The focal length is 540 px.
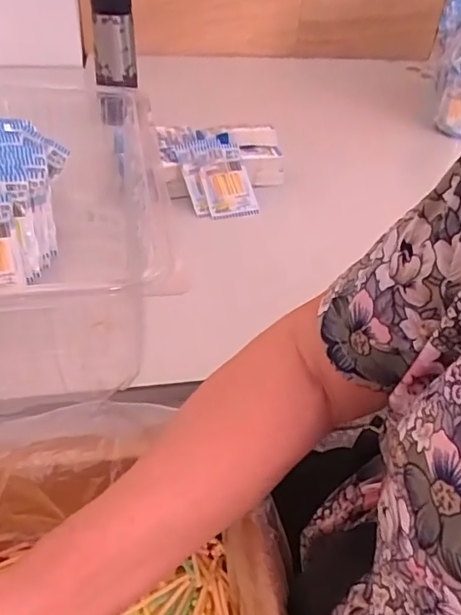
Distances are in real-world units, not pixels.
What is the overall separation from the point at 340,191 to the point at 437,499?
5.090 feet

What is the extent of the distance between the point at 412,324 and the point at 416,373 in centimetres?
2.8

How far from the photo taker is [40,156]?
0.62 m

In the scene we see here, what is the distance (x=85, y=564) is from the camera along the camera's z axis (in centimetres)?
27.9

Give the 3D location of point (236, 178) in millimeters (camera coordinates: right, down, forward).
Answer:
(8, -170, 733)

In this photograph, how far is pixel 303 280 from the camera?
181.5cm

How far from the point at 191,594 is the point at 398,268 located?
0.920 feet

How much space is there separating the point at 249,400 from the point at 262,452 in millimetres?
33

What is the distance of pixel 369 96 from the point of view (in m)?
1.57

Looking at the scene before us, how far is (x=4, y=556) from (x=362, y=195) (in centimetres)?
155.4

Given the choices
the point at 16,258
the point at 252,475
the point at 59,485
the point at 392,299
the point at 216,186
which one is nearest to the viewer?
the point at 392,299

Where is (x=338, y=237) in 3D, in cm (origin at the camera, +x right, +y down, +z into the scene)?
(35.7, -22.7, 179.0)

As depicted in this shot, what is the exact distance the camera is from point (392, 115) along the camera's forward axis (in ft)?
5.35

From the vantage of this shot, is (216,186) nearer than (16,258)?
No

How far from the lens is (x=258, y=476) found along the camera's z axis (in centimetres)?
32.5

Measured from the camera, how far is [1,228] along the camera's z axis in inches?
21.38

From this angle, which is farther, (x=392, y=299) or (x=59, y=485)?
(x=59, y=485)

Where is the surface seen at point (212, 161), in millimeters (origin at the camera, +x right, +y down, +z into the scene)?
(-23, -192, 727)

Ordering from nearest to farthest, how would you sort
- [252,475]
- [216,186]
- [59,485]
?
[252,475] < [59,485] < [216,186]

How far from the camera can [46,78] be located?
51.65 inches

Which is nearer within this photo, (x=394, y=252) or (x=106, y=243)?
(x=394, y=252)

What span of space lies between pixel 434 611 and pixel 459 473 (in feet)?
0.22

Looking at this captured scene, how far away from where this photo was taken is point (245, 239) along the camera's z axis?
1649 millimetres
